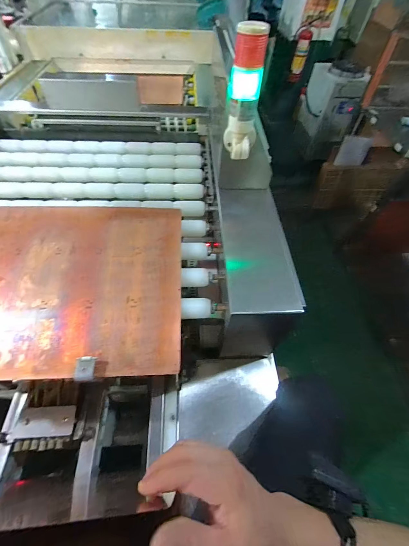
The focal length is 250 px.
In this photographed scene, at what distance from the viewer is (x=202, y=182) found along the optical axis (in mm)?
827

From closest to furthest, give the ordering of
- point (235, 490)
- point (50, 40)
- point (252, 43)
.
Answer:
point (235, 490), point (252, 43), point (50, 40)

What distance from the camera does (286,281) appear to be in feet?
1.675

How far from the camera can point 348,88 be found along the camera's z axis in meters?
1.943

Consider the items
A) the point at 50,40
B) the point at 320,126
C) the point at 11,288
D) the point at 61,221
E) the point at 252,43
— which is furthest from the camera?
the point at 320,126

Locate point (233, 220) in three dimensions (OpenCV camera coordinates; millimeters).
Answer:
(72, -130, 622)

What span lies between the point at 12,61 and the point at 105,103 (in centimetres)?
74.5

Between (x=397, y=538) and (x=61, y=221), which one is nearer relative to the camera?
(x=397, y=538)

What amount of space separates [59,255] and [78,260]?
0.151ft

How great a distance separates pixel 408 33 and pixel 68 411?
8.240 feet

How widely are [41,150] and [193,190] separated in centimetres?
56.7

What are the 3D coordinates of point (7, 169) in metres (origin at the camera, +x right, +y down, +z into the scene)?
(-0.619, -0.325, 0.791)

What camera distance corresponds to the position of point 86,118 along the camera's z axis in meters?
0.903

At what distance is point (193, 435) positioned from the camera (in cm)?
59.1

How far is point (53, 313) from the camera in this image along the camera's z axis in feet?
1.650

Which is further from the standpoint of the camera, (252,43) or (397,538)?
(252,43)

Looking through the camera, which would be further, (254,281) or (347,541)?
(254,281)

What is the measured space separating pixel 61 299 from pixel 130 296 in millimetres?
140

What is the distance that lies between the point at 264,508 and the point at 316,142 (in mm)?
2524

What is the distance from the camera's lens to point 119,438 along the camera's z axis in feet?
2.256

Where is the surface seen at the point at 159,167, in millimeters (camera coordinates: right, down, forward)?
(-152, -354, 851)

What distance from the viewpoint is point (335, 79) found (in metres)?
2.053

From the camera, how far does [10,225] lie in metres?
0.598
